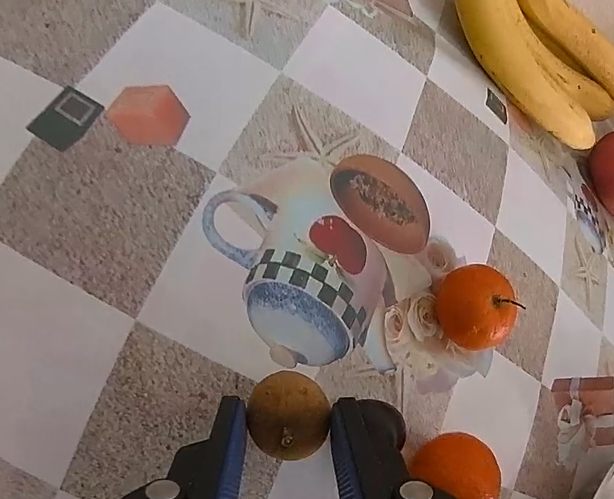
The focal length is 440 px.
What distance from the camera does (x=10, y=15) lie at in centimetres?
13.4

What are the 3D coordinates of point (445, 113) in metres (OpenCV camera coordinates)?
(0.076, -0.076, 0.224)

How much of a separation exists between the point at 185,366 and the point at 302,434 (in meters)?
0.045

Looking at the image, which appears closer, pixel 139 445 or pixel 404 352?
pixel 139 445

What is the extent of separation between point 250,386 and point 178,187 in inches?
2.93

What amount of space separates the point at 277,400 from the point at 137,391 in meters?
0.046

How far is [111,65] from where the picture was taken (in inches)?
5.88

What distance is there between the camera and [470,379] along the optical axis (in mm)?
185

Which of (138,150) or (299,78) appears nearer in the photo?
(138,150)

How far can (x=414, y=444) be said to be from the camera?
164mm

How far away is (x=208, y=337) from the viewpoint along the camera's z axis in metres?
0.140

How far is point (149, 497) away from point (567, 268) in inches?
10.53

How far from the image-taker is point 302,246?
0.165m

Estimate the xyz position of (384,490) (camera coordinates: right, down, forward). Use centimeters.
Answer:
(1.7, 4.9, 7.9)

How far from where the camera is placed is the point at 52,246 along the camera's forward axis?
0.408 feet

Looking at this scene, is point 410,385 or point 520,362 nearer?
point 410,385

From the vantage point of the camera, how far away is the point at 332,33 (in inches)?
8.02

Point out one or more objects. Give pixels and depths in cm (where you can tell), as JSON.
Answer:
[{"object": "dark fruit", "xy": [384, 419]}, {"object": "small brown round fruit", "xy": [288, 425], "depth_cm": 11.5}]
